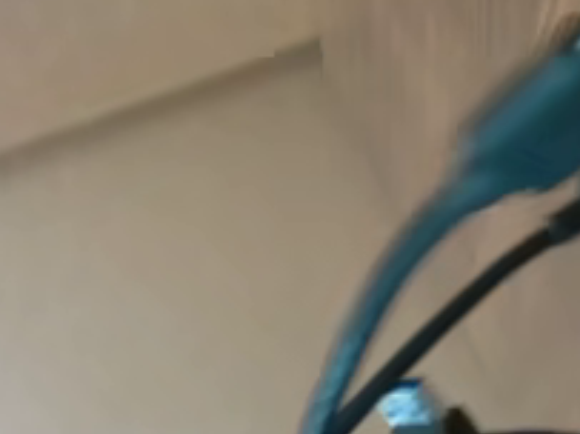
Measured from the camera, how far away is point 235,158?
1.138m

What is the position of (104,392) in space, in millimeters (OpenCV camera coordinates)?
(-195, 191, 1058)

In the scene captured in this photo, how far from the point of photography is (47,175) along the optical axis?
3.748 feet

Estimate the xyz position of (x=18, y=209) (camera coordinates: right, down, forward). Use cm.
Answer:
(-30.3, -0.9, 113.0)

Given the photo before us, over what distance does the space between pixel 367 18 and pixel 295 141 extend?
333 millimetres

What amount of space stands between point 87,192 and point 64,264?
0.288ft

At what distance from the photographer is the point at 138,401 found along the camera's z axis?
105.2 cm

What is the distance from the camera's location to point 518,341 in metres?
0.794

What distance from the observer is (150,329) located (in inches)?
42.43

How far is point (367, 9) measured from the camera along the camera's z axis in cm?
81.5

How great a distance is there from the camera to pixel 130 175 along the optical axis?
44.82 inches

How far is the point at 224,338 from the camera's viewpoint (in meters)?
1.068

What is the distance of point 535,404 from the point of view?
83.3cm

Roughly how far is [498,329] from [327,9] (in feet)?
1.254

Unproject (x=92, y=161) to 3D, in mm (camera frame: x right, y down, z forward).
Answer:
(-225, -66, 1147)
